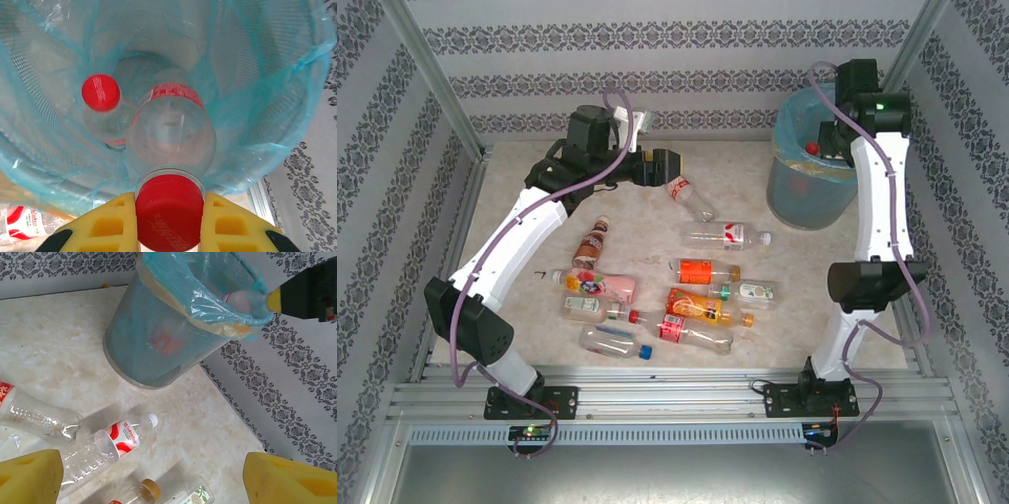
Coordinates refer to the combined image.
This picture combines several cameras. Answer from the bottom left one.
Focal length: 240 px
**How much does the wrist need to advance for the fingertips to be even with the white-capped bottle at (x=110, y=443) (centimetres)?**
23.0 centimetres more.

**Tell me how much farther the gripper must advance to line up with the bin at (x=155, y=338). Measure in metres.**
0.344 metres more.

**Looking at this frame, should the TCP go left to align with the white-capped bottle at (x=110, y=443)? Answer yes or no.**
yes

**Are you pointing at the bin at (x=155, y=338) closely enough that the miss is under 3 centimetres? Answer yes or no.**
no

